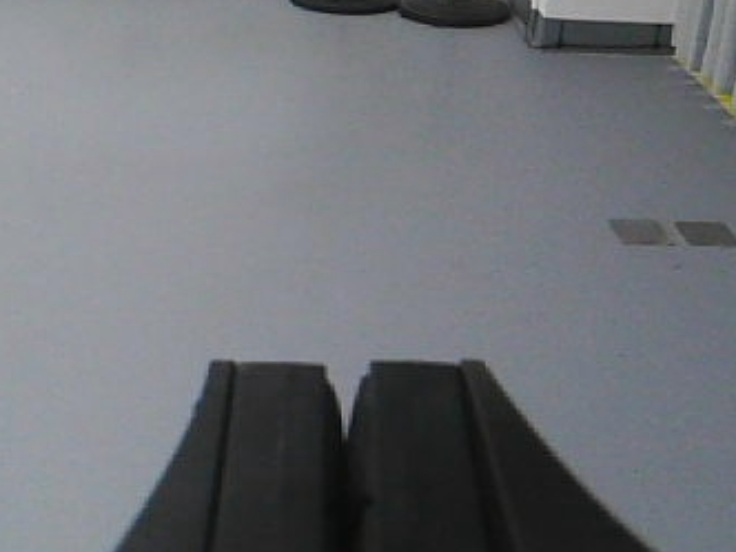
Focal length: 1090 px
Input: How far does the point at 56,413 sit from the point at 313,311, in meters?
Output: 0.480 m
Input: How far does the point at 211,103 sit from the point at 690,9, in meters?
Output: 1.399 m
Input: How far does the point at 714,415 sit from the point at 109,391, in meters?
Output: 0.921 m
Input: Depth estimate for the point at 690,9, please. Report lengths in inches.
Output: 122.2 in
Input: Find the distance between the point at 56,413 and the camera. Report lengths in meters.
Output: 1.646 m
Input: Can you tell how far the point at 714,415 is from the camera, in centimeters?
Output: 172.0 cm
